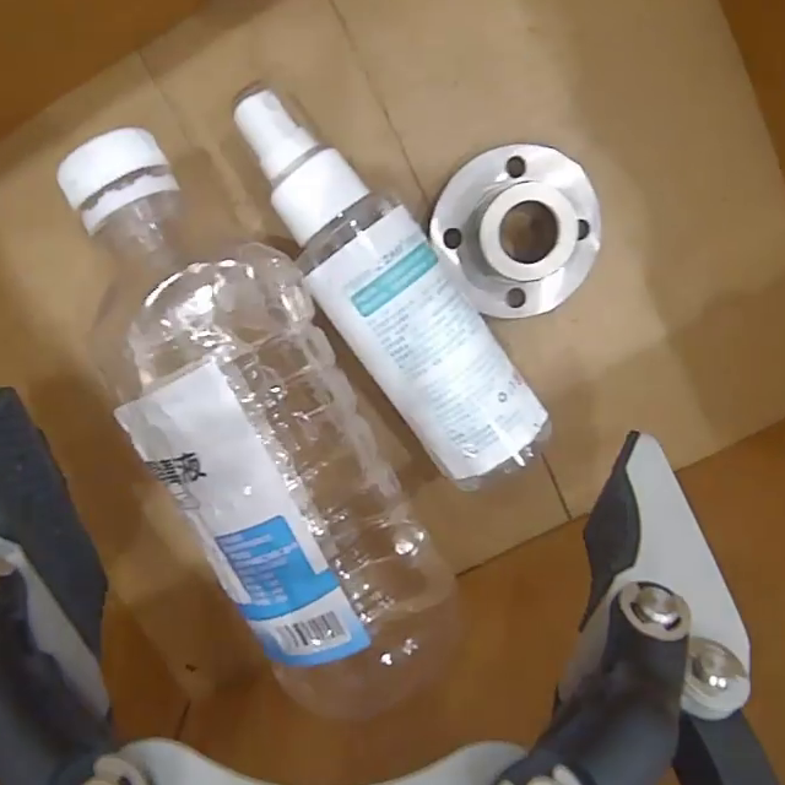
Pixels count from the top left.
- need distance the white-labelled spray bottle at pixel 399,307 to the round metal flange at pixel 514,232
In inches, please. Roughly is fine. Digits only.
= 2
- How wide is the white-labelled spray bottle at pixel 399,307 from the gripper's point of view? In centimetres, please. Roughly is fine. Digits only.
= 4
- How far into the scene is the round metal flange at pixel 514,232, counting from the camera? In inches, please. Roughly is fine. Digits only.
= 8
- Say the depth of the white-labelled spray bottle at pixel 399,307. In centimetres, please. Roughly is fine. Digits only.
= 17
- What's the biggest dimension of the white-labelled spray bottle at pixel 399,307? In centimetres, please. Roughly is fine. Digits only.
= 15
